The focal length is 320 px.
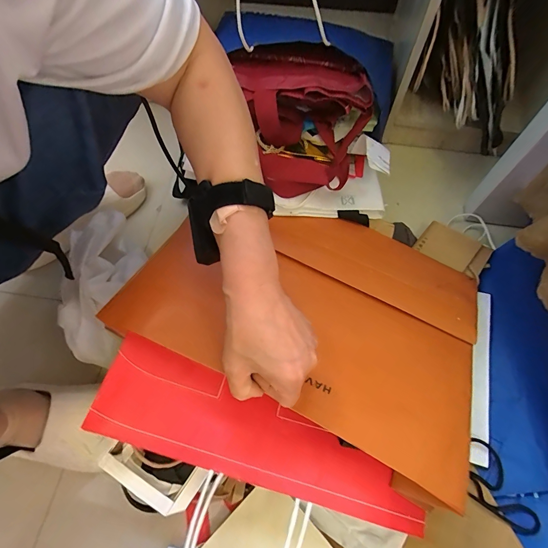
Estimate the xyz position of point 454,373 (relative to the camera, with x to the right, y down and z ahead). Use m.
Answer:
(0.214, 0.119, 0.376)

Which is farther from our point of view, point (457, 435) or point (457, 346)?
point (457, 346)

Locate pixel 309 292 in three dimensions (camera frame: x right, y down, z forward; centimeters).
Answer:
(4.7, 2.5, 42.4)

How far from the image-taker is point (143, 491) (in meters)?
0.360

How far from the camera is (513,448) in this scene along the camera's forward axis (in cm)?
38.9

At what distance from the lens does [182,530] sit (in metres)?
0.394

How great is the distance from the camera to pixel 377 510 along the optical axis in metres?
0.316

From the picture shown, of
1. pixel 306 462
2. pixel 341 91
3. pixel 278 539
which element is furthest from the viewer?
pixel 341 91

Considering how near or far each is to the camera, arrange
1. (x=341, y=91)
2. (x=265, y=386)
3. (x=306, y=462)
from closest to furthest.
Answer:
(x=265, y=386) < (x=306, y=462) < (x=341, y=91)

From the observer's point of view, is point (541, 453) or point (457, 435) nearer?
point (457, 435)

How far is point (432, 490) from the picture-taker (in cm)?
28.4

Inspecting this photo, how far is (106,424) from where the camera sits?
33.4 centimetres

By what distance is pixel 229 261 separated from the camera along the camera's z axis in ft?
0.873

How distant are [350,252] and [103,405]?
0.366 metres

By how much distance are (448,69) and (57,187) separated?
622mm

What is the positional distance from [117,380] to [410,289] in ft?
1.272

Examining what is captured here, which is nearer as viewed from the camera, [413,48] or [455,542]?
[455,542]

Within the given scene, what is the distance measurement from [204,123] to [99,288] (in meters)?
0.281

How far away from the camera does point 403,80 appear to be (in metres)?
0.581

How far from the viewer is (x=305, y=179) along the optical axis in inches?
18.43

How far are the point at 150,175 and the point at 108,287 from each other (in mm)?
276

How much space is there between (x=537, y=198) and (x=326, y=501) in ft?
1.380

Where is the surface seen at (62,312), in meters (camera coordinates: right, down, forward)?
(-0.276, 0.051, 0.412)
